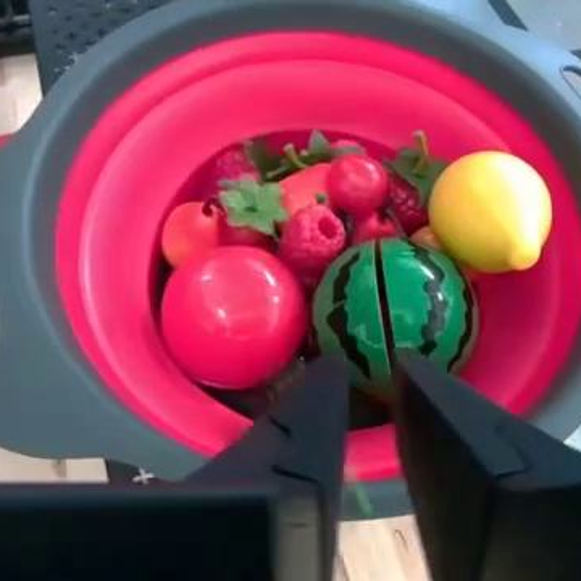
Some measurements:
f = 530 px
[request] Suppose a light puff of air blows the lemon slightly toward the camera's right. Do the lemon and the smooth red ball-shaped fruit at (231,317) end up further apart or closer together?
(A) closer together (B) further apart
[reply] (B)
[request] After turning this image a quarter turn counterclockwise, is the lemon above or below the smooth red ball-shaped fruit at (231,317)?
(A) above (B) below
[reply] (A)
